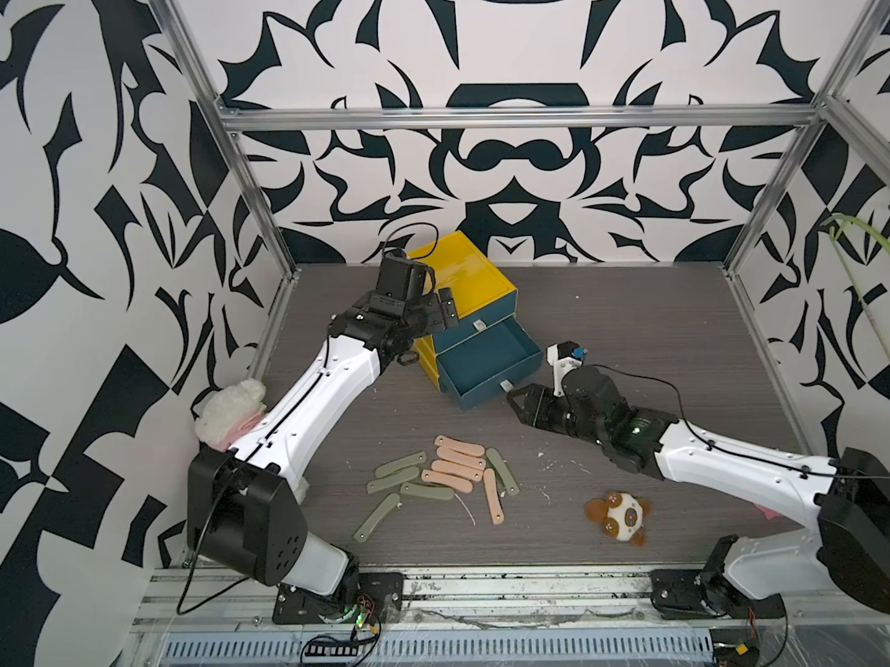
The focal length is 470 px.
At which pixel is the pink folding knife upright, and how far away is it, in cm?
(495, 507), 84.4 cm
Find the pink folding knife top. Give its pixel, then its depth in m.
(457, 443), 0.915 m
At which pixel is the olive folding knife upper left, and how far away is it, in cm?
(388, 467), 88.5 cm
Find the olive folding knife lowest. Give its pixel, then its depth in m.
(382, 510), 0.840 m
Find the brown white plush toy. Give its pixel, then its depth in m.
(622, 515), 0.808 m
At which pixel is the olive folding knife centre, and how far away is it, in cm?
(423, 490), 86.4 cm
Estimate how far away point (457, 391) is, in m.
0.843
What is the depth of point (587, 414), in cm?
63.9
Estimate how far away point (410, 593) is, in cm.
76.4
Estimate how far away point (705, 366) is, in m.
1.039
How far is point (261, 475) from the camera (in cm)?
42.8
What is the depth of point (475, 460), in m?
0.894
